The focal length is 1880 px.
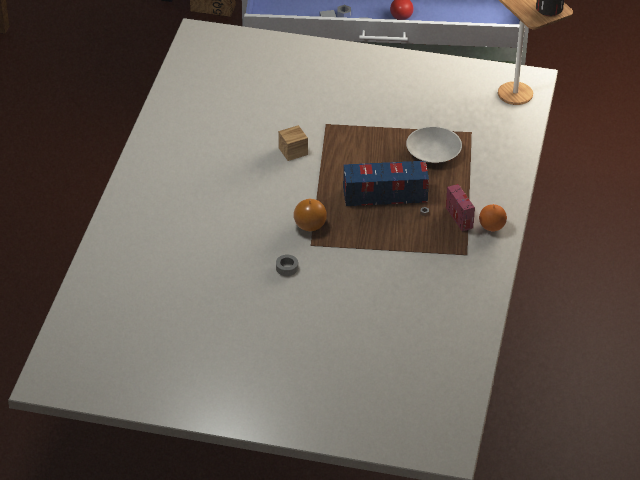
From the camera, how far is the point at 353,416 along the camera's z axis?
4.01m

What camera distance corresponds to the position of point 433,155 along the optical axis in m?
4.63

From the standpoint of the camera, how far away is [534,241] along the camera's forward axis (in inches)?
208.66

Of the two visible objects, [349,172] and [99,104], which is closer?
[349,172]

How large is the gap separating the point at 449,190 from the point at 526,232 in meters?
0.94

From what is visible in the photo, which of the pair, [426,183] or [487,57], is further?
[487,57]

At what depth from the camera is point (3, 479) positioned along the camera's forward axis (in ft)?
15.29

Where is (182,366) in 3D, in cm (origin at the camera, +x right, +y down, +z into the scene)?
(-30.1, 27.7, 411.5)

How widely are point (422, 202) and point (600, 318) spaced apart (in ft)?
2.71

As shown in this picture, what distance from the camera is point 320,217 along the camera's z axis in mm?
4391

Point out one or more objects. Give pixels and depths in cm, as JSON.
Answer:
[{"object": "bowl", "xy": [434, 144], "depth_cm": 465.9}]

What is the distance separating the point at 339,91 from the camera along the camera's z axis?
481.8cm

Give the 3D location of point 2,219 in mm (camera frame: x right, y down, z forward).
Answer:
(-903, -58, 5354)

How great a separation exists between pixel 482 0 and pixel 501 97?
2.454 ft

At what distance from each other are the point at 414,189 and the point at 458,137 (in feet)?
0.81

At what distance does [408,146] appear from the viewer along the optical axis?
4.62 metres

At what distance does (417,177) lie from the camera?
14.633 feet

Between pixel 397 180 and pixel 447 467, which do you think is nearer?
pixel 447 467
